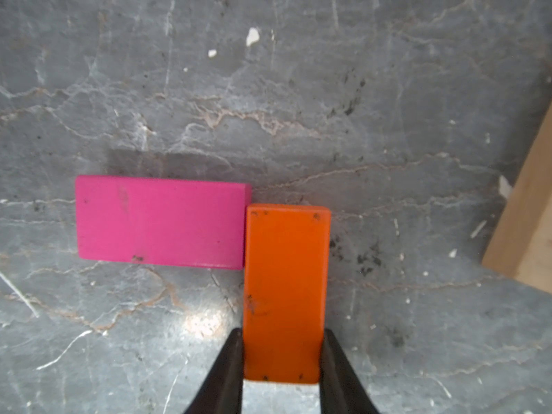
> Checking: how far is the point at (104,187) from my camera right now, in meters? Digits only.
0.080
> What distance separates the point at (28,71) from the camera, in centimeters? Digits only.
9.3
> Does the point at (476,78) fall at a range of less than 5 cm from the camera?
No.
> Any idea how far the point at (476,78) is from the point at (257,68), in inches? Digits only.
3.2
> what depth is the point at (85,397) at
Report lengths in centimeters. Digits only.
10.6
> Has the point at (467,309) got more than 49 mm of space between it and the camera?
Yes.
